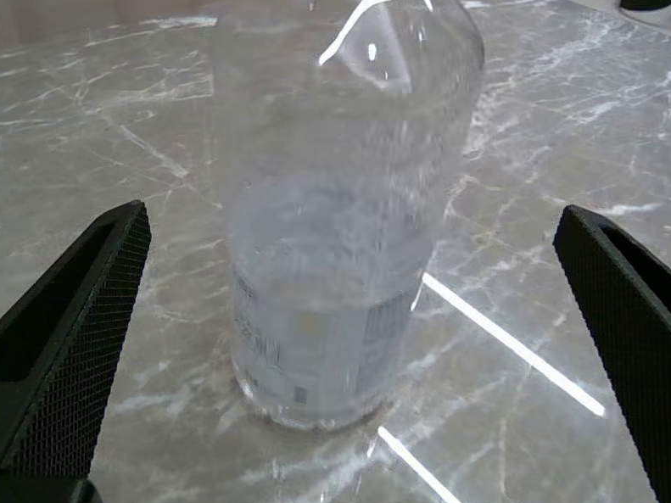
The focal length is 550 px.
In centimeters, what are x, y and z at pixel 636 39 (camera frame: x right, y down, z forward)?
(28.0, -19.9, 52.3)

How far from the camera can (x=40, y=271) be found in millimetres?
240

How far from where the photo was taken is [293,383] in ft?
0.571

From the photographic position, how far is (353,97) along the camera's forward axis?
114mm

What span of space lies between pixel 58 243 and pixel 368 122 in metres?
0.195

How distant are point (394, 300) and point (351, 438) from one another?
2.83 inches

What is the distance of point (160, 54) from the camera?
410mm

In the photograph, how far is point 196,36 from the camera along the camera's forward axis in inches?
17.37

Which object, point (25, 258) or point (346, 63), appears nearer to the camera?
point (346, 63)

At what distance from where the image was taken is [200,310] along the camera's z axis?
234 mm

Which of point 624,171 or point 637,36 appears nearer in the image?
point 624,171

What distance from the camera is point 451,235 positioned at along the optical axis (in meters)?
0.288

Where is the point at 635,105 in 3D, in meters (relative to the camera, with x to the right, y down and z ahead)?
(0.224, -0.110, 0.420)

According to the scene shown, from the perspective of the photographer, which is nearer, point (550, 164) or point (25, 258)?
point (25, 258)

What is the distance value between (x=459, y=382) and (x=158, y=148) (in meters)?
0.213

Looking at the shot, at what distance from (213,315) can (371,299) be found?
106mm

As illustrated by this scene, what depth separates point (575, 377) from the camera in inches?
9.10

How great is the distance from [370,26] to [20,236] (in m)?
0.217

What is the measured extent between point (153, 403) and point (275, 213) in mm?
107

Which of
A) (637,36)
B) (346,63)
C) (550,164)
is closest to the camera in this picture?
(346,63)

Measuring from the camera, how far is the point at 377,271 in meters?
0.142

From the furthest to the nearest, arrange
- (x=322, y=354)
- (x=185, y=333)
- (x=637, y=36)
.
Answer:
(x=637, y=36), (x=185, y=333), (x=322, y=354)

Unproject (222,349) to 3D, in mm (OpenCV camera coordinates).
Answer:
(-46, 39, 221)
